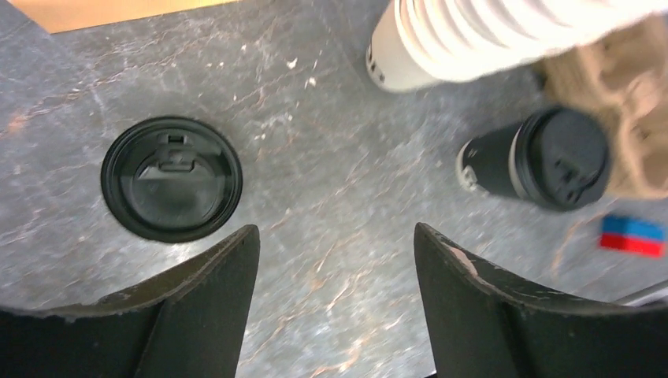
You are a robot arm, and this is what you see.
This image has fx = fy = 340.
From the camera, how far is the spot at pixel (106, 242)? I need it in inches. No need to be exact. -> 11
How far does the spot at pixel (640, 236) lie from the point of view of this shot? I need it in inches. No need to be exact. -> 16
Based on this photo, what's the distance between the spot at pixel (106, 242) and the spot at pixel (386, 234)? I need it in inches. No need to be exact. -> 10
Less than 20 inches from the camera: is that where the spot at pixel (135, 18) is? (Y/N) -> Y
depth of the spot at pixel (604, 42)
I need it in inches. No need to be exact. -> 14
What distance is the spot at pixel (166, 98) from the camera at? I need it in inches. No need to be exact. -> 12
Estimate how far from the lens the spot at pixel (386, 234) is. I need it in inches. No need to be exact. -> 14
